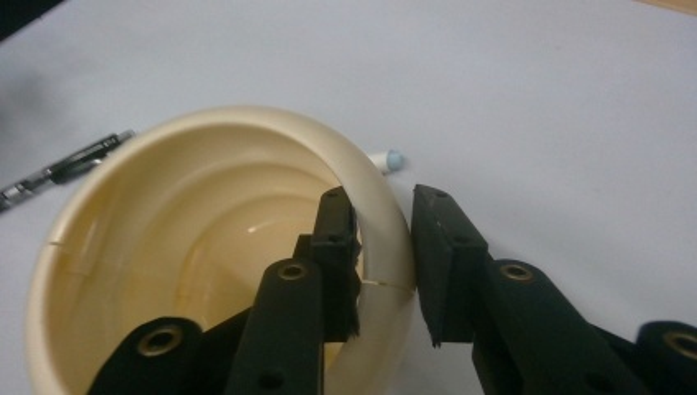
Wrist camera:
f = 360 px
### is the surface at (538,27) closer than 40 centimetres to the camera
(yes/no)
Yes

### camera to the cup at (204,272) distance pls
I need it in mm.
I'd estimate 160 millimetres.

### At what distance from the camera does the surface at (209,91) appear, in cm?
It's about 26.6 centimetres away.

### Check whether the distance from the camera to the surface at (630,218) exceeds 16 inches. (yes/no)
No

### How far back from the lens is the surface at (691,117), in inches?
Roughly 7.6 inches from the viewpoint.

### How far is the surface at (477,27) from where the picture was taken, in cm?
That's 25.2 centimetres.

